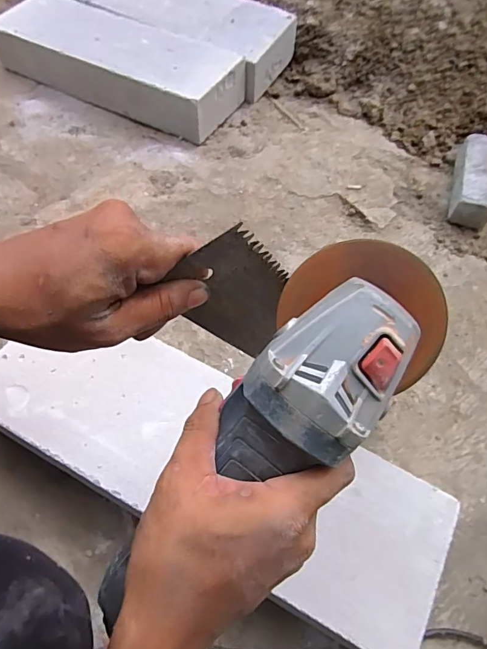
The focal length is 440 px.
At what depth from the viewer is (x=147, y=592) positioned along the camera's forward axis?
20.2 cm

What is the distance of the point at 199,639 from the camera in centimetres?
20.6

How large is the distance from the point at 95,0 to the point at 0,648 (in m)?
1.353

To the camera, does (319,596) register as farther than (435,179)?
No

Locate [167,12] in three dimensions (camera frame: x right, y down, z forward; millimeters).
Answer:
(-180, -718, 1104)

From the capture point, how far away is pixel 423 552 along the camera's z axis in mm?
469

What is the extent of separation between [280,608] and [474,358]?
50.3 centimetres

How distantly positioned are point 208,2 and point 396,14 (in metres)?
0.436

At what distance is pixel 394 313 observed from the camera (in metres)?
0.226

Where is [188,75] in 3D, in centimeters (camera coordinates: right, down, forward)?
(-11.5, -50.4, 96.3)

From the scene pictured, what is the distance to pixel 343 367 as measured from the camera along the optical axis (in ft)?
0.726

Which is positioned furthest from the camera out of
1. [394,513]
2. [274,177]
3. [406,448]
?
[274,177]

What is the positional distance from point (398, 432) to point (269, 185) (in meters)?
0.537

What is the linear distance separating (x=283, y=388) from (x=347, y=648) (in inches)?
17.42

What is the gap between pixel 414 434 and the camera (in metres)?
0.669

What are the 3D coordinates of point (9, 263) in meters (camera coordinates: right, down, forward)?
(-0.122, -0.030, 0.230)

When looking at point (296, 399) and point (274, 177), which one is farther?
point (274, 177)

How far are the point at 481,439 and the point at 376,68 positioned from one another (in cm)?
87.3

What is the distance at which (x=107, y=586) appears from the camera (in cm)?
27.3

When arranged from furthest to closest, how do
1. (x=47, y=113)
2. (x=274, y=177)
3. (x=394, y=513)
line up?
(x=47, y=113)
(x=274, y=177)
(x=394, y=513)

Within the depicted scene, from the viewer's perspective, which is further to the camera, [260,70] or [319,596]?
[260,70]

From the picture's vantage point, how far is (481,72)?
1026 millimetres

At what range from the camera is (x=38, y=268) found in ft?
0.746
